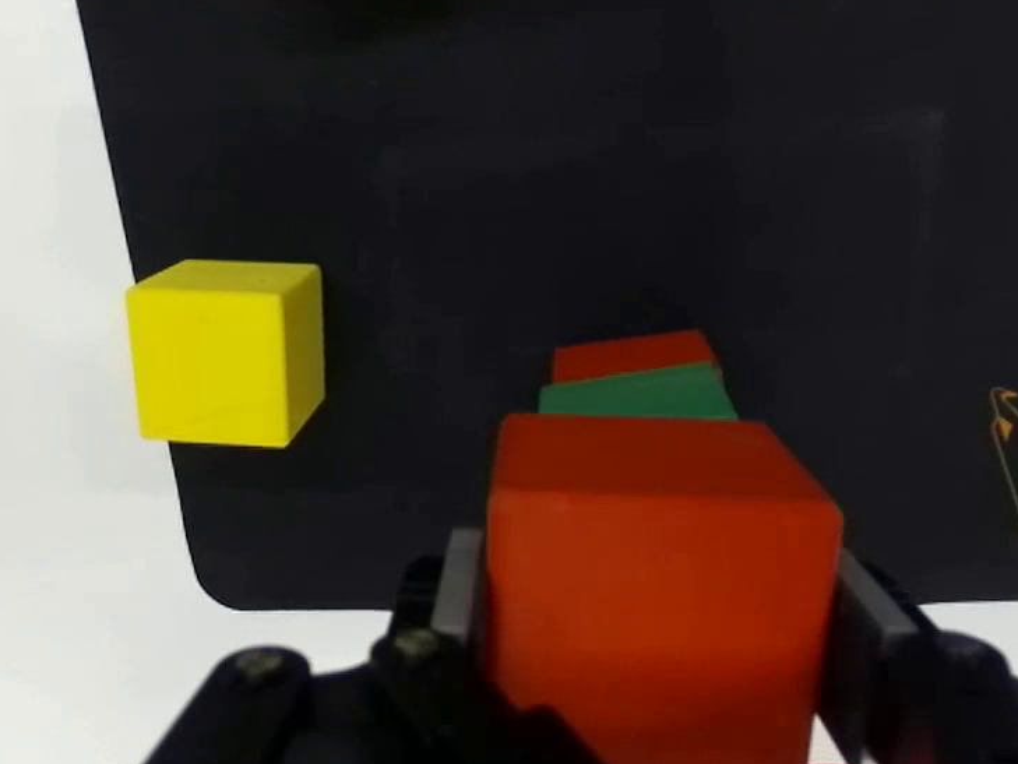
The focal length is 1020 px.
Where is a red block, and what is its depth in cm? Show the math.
Position in the image: (664, 583)
Edges: (487, 587), (827, 623)
Size in the image = √((827 − 487)² + (623 − 587)²) = 342 px
Actual size ≈ 5.0 cm
Distance = focal length × actual size ÷ size in the image = 1020 × 5.0 ÷ 342 = 14.9 cm
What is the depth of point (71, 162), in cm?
34.5
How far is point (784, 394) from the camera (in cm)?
34.6
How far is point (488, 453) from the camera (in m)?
0.365
